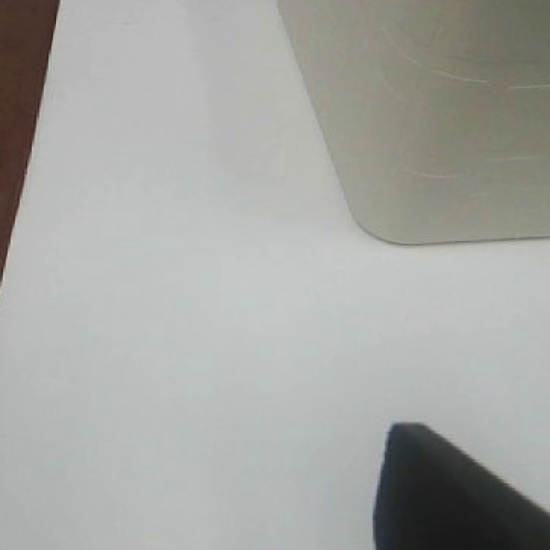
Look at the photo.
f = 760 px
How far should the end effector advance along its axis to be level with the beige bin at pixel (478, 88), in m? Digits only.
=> 0.287
